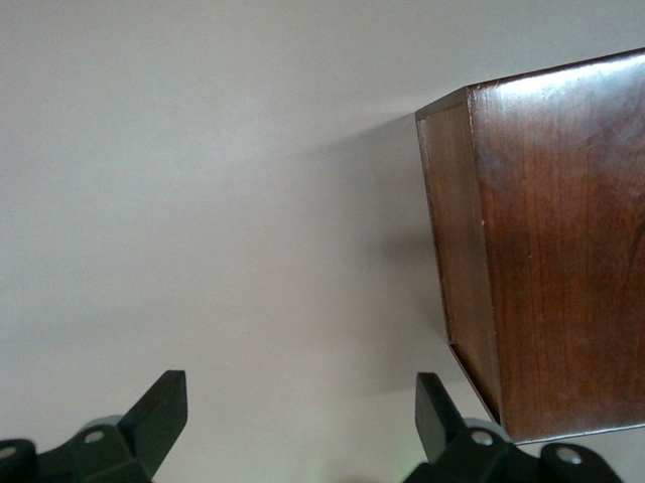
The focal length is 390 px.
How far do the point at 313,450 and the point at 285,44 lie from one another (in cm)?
61.8

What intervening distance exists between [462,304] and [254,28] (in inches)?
17.18

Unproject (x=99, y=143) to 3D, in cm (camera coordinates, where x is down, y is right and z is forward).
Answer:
(-14.3, -31.6, 54.0)

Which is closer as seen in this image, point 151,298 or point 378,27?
point 378,27

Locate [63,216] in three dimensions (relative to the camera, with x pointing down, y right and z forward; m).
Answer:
(-0.042, -0.382, 0.566)

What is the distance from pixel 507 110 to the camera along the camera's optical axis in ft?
1.031

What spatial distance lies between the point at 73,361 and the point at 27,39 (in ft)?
1.544

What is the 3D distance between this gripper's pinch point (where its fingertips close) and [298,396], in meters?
0.493

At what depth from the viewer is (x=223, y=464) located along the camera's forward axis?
65.6cm

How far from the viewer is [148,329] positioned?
1.978ft

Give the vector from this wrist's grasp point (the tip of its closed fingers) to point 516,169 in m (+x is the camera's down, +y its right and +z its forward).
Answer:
(-0.126, 0.170, 0.160)

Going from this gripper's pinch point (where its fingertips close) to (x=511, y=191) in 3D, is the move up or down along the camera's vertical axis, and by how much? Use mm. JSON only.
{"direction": "up", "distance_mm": 108}

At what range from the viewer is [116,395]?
631 millimetres

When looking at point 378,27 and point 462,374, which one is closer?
point 378,27

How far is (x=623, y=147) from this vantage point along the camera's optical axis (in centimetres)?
31.8

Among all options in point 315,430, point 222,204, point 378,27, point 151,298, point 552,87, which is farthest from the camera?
point 315,430

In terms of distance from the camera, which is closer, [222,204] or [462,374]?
[222,204]

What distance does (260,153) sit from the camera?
0.537 metres

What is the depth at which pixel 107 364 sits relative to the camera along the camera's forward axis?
0.619 metres

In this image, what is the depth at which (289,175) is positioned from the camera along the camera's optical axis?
54.2cm

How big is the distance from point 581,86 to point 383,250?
1.020ft

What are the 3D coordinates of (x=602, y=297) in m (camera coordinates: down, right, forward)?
(0.046, 0.248, 0.348)

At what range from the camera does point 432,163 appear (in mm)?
489

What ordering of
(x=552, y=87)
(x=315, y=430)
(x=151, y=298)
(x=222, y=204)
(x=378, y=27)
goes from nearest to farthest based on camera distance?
(x=552, y=87) → (x=378, y=27) → (x=222, y=204) → (x=151, y=298) → (x=315, y=430)

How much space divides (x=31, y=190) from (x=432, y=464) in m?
0.663

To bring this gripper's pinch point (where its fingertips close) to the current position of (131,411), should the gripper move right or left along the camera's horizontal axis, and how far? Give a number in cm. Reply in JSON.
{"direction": "left", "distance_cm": 4.9}

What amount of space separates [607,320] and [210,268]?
484mm
